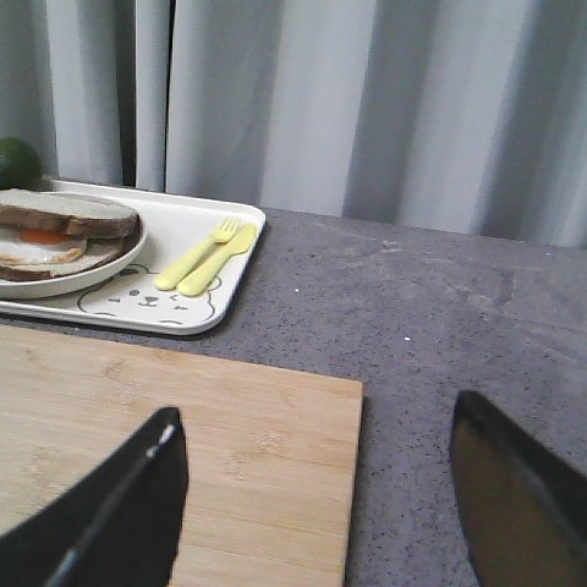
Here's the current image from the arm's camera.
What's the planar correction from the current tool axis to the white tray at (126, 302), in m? Move the gripper 0.166 metres to the left and 0.130 metres down.
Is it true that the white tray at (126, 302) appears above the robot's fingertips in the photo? Yes.
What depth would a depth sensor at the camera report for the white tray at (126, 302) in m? It's about 0.520 metres away.
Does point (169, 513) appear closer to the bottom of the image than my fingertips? Yes.
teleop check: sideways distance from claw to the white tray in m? Maybe 0.166 metres to the left.
